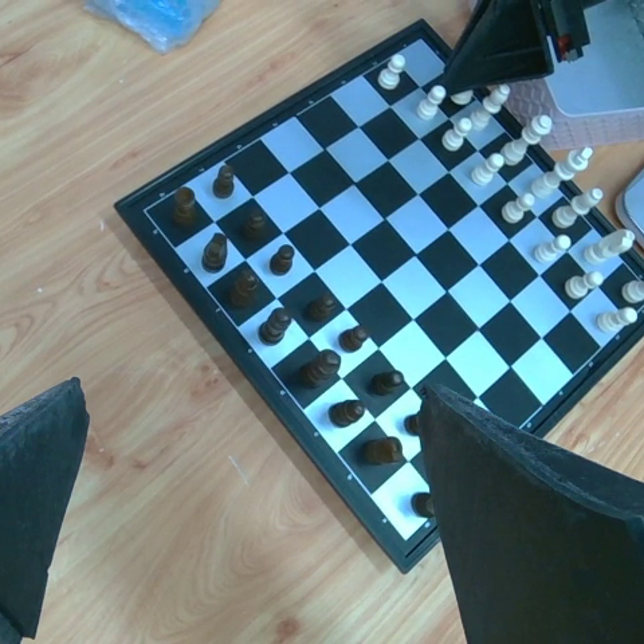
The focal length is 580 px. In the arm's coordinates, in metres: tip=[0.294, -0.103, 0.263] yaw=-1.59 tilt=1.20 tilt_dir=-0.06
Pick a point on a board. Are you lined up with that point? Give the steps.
Board: at (411, 248)
Where the gripper would land if it went straight down: (208, 467)
Error right in the picture: about 0.144 m
Error up in the picture: about 0.161 m
Picture right, in the arm's axes = (cos(yaw), sin(yaw)) = (cos(-1.59), sin(-1.59)) = (-0.019, -1.000)
Picture up, in the arm's axes = (-sin(yaw), cos(yaw)) = (1.000, -0.019)
Move = error right * picture right + error up * picture up = 0.144 * (-0.019, -1.000) + 0.161 * (1.000, -0.019) = (0.158, -0.147) m
Goal = tip + move = (0.294, -0.103) + (0.158, -0.147) = (0.452, -0.250) m
Length of the move = sqrt(0.158^2 + (-0.147)^2) = 0.216 m
Lined up (within 0.02 m)? 0.216 >= 0.02, so no
